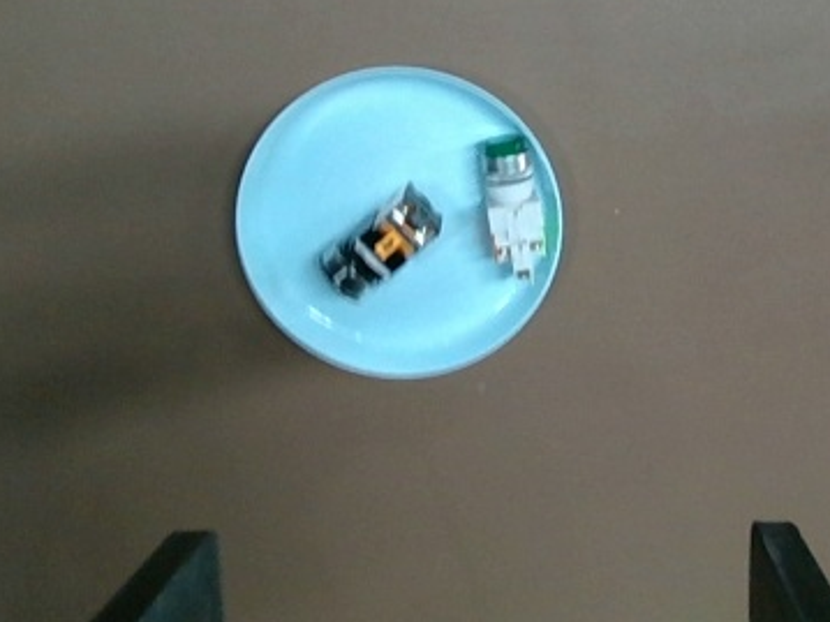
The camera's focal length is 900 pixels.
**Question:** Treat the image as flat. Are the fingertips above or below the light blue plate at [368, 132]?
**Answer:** below

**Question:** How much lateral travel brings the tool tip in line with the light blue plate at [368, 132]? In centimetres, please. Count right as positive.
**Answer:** -9.2

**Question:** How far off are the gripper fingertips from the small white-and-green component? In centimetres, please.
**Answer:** 34.2

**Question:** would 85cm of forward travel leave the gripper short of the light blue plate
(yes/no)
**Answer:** no

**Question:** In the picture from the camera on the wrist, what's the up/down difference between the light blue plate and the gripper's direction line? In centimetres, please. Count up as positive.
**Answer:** 7.3

